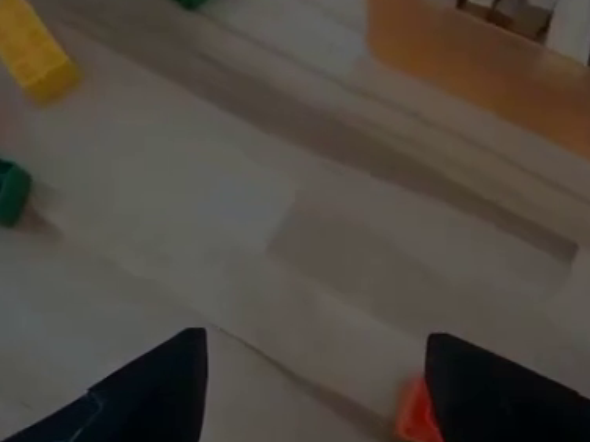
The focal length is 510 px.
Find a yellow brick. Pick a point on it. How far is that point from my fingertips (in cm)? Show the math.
Where the fingertips would meet: pixel (324, 348), depth ≈ 10.9 cm
Yellow brick: pixel (41, 68), depth ≈ 29.1 cm
Ahead = object depth − fingertip depth = 29.1 − 10.9 = 18.2 cm
Right of the fingertips ≈ -14.5 cm
Down from the fingertips ≈ -13.0 cm
Straight-line distance = √(ahead² + right² + down²) = √(18.2² + (-14.5)² + (-13.0)²) = 26.7 cm
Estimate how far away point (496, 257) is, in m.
0.28
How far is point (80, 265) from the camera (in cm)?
28.4
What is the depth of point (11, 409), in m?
0.27
